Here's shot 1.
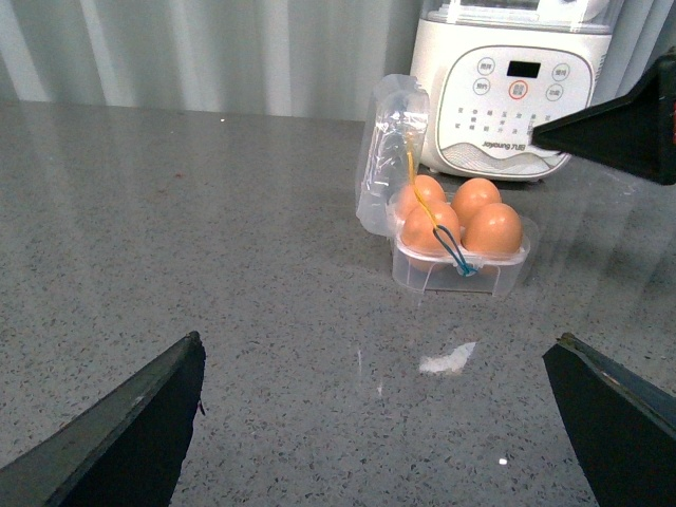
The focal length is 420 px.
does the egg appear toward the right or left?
Right
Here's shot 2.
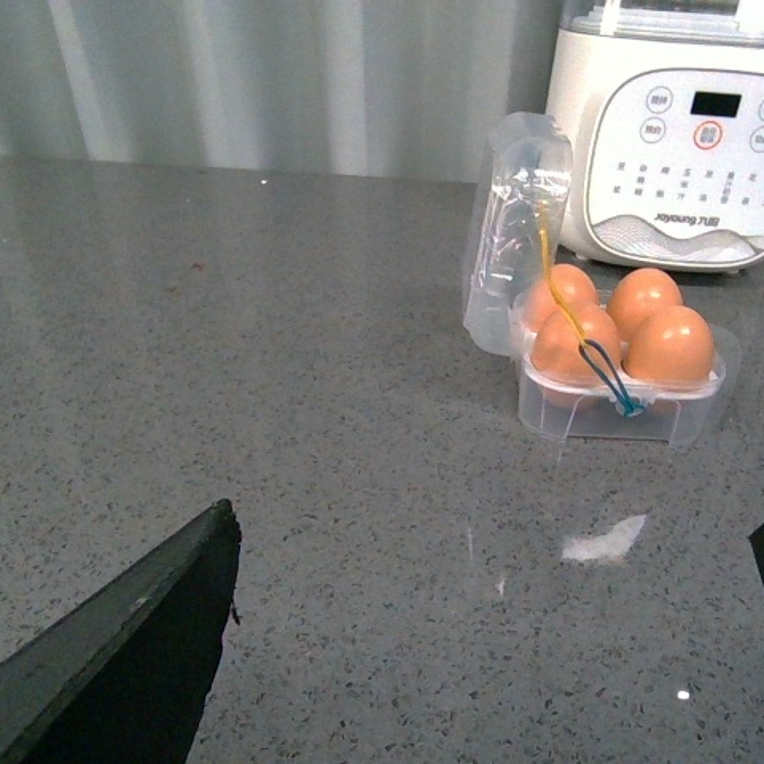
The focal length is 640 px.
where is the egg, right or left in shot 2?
Right
